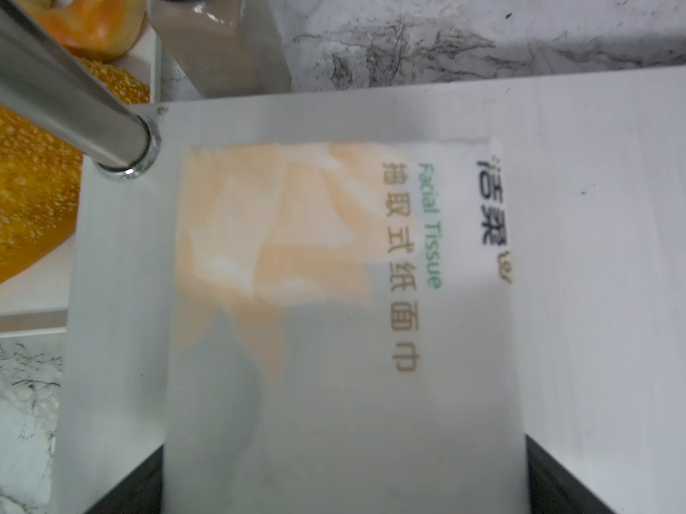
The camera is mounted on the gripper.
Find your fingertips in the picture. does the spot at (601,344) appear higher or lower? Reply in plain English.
The spot at (601,344) is higher in the picture.

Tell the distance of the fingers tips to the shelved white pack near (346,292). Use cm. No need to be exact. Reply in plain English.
Distance from the claw tips to the shelved white pack near (346,292) is estimated at 5 cm.

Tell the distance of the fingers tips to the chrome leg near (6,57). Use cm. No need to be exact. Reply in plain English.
Distance from the claw tips to the chrome leg near (6,57) is estimated at 14 cm.

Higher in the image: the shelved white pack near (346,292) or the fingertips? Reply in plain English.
In the image, the shelved white pack near (346,292) appears higher than the fingertips.

